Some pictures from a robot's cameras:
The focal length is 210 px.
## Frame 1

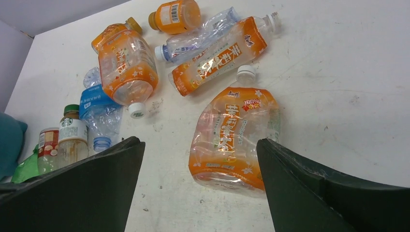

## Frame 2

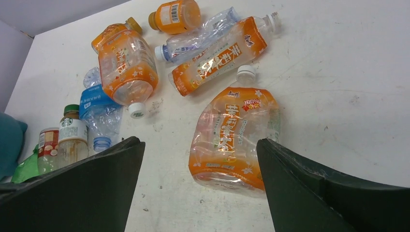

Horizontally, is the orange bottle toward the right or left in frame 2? left
